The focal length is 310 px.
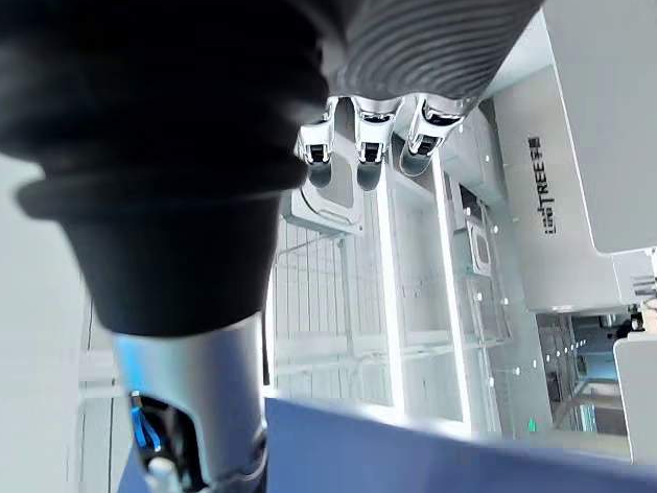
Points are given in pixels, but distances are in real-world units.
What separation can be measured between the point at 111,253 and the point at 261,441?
51 millimetres

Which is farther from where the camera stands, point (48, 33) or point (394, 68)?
point (394, 68)

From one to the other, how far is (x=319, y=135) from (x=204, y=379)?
0.124m

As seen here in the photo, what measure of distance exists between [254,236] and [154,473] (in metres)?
0.050

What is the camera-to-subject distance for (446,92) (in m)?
0.097

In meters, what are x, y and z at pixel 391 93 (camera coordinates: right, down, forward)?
(0.019, -0.045, 0.096)

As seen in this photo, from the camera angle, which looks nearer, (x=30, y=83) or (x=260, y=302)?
(x=30, y=83)

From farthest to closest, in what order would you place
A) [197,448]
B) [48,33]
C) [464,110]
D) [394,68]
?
[464,110] > [394,68] > [197,448] > [48,33]

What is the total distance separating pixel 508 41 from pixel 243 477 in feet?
0.389

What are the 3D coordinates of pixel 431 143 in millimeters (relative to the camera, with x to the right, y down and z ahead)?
(53, -52, 164)

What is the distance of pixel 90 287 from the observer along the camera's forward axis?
0.052 m

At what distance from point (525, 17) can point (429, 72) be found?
0.94 inches

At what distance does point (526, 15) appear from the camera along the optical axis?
7.8 cm

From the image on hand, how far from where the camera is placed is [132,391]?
5.5 cm

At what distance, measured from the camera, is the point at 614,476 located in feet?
0.326

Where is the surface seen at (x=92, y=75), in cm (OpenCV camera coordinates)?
(-3.1, -2.2, 4.1)

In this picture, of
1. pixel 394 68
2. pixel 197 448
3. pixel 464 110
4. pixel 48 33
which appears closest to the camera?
pixel 48 33

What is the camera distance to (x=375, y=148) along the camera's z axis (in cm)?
17.1

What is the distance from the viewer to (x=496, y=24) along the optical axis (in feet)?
0.246

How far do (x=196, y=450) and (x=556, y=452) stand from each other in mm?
134

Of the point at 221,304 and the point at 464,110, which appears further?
the point at 464,110

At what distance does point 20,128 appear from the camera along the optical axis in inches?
1.68

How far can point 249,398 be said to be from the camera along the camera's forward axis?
61mm
